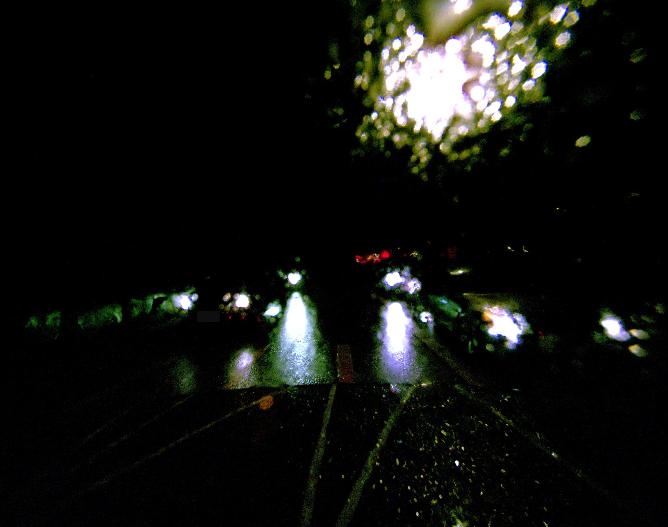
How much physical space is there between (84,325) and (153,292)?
2.29 meters

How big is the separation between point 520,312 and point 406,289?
6440mm

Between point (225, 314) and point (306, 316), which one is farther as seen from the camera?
point (306, 316)

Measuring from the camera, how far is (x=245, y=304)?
5636 mm

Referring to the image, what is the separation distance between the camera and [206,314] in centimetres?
517

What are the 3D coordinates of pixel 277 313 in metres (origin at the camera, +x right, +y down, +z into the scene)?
(-2.08, 1.70, 8.42)

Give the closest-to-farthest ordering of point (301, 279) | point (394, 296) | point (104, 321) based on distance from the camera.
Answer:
point (104, 321) → point (394, 296) → point (301, 279)

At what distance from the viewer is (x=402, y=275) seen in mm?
10560

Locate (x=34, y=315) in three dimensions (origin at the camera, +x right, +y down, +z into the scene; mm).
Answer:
(-5889, 967, 4589)

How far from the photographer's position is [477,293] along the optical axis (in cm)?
531

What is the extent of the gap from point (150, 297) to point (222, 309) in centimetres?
384

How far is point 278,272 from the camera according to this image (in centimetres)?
851

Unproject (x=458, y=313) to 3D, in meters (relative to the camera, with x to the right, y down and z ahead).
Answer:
(2.15, 0.83, 4.10)

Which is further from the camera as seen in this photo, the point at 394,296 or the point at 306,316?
the point at 394,296

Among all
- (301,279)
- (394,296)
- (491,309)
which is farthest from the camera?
(301,279)

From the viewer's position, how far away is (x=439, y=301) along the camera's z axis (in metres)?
4.88

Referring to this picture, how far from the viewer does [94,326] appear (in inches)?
218

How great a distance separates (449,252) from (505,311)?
30713mm

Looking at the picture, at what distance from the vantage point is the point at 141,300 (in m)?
6.92

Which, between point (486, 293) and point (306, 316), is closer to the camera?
point (486, 293)

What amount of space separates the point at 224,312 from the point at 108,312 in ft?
10.7

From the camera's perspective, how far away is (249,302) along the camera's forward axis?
18.4ft

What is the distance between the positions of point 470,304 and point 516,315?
76cm
